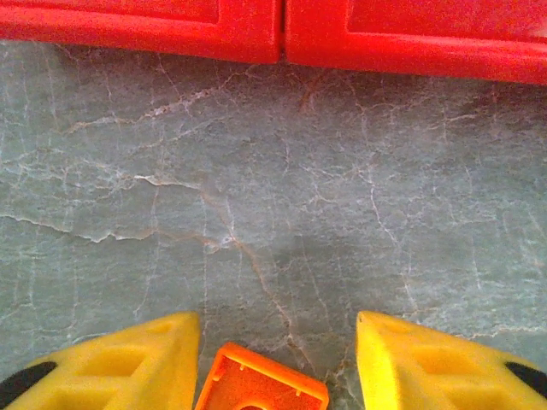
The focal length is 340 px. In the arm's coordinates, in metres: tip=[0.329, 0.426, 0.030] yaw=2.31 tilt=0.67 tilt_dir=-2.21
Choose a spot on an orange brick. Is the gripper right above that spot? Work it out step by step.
Orange brick: at (261, 385)
Where the gripper would land: (282, 322)
Offset right in the picture ≈ -0.004 m
Offset up in the picture ≈ -0.014 m
Picture right, in the arm's axes = (cos(yaw), sin(yaw)) = (cos(2.31), sin(2.31)) = (-0.674, 0.739)
Picture up, in the arm's axes = (-sin(yaw), cos(yaw)) = (-0.739, -0.674)
Move = offset right × picture right + offset up × picture up = -0.004 × (-0.674, 0.739) + (-0.014) × (-0.739, -0.674) = (0.013, 0.006) m
Goal = tip + move = (0.329, 0.426) + (0.013, 0.006) = (0.342, 0.432) m
Distance to move = √(0.013² + 0.006²) = 0.014 m
Lined up (within 0.02 m)? 0.014 < 0.02, so yes
